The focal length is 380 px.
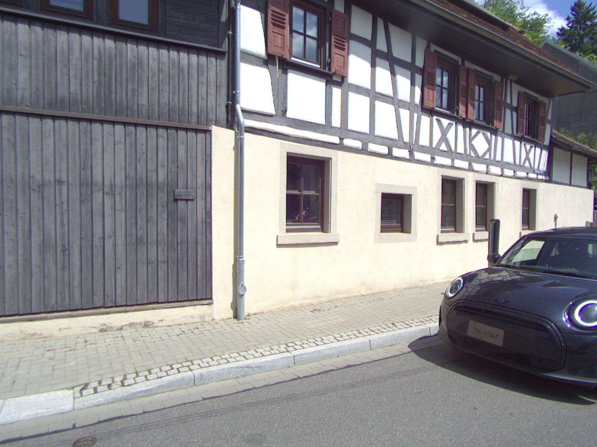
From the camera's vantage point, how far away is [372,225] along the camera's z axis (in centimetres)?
707

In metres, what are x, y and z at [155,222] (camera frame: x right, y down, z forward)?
(-1.83, -0.01, 4.76)

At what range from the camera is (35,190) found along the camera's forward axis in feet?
13.5

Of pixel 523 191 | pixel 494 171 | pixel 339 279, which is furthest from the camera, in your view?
pixel 523 191

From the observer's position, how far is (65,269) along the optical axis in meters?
4.26

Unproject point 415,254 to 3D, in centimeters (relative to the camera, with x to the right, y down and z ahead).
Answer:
(237, 61, 790)

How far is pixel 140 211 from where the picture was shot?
4.63 meters

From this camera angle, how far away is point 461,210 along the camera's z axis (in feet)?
30.0

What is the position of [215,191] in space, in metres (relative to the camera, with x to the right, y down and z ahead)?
(-1.13, -0.42, 5.08)

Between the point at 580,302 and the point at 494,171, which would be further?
the point at 494,171

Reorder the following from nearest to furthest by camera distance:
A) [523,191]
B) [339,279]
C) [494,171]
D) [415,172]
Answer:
[339,279], [415,172], [494,171], [523,191]

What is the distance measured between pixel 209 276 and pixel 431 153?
583 centimetres

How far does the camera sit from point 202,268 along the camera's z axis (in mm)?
5040

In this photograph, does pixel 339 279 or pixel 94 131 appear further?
pixel 339 279

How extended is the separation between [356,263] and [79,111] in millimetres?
4830

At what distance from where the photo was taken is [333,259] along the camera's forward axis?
21.4ft

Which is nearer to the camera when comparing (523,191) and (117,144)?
(117,144)

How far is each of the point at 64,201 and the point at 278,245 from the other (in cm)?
290

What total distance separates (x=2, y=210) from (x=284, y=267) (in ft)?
12.0

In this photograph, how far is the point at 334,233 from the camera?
6472mm

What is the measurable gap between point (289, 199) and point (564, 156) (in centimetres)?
1029

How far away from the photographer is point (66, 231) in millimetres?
4230

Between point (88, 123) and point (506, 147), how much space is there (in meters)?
10.7
